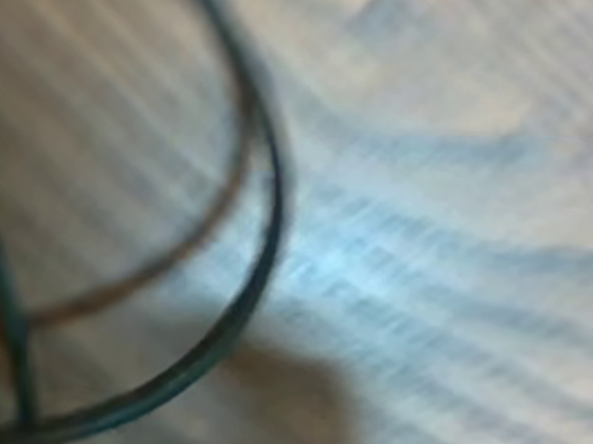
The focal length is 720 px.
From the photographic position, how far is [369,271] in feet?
0.421

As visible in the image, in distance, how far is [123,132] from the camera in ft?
0.377

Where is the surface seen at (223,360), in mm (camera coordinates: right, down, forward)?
(-13, 23, 121)

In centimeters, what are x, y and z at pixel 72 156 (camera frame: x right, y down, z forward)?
(-3.6, -1.1, 11.2)

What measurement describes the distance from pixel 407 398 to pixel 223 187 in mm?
50

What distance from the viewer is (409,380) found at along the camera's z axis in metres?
0.131

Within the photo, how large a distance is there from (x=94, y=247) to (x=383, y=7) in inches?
2.50

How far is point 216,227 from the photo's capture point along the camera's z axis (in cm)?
12.0

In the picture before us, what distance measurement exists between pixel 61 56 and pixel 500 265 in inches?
3.32

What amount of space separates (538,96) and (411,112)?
0.024 metres

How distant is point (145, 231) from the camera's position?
0.381ft

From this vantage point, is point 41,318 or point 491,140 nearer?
point 41,318

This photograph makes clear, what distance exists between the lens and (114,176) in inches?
4.51

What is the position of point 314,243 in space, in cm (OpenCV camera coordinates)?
(0.2, 0.4, 12.5)

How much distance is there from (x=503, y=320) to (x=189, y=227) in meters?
0.059

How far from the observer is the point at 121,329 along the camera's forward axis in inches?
4.54

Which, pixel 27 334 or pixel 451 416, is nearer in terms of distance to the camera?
pixel 27 334

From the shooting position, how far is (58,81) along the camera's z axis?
0.111 metres

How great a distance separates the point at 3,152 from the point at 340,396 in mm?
70

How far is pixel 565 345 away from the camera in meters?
0.141
